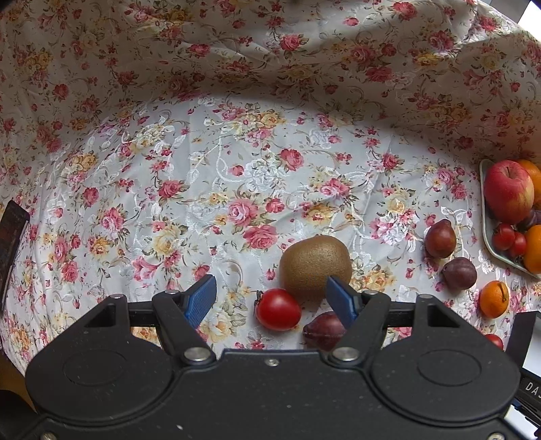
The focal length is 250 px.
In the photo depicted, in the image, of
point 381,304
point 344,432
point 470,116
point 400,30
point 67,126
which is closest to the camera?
point 344,432

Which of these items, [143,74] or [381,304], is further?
[143,74]

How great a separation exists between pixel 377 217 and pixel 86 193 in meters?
0.33

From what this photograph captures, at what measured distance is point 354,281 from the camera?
217 mm

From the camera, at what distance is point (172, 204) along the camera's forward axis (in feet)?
0.78

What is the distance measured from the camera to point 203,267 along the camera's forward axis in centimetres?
21.7

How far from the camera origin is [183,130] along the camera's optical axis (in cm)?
26.7

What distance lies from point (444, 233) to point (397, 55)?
191 mm

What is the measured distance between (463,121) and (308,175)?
0.708 ft

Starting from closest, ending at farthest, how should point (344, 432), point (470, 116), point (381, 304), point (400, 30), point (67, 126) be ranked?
1. point (344, 432)
2. point (381, 304)
3. point (400, 30)
4. point (470, 116)
5. point (67, 126)

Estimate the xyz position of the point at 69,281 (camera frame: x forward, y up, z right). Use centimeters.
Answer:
(20.5, -6.7, -22.4)

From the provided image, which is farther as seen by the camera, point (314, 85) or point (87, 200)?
point (314, 85)

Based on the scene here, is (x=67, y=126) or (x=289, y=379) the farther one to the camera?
(x=67, y=126)

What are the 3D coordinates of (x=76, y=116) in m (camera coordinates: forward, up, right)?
(0.271, 0.158, -0.297)

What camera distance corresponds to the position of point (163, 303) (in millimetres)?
89

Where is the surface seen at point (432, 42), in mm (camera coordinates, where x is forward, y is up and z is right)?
(175, 187, 168)

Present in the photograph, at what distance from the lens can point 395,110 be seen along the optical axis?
265 millimetres

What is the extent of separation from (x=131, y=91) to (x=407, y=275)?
0.41 m

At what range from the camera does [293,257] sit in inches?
7.37

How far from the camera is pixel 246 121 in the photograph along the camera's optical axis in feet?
0.89

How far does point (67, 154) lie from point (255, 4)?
1.057ft

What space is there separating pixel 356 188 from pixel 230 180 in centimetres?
12.7

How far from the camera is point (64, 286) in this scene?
0.661 ft
